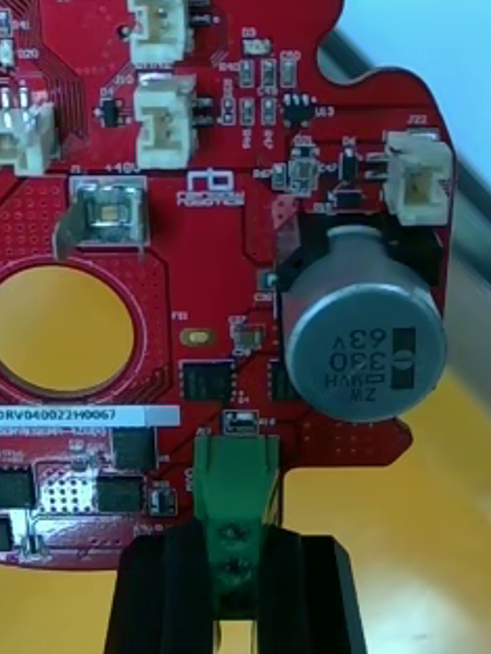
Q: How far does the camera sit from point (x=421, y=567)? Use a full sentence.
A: From the look of it, point (x=421, y=567) is 25.9 cm from the camera.
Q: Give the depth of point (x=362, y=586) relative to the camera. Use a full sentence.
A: Along the camera's viewing axis, point (x=362, y=586) is 25.8 cm out.
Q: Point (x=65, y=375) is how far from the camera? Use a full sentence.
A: From the viewpoint of this photo, point (x=65, y=375) is 22.8 cm away.
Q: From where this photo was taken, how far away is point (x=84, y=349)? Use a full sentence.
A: The depth of point (x=84, y=349) is 22.8 cm.
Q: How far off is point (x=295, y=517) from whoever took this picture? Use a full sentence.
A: The distance between the lens and point (x=295, y=517) is 24.9 cm.
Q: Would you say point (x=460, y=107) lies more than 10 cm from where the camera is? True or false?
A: true
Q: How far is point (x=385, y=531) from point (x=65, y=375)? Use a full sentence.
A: distance from point (x=385, y=531) to point (x=65, y=375) is roughly 10.4 cm
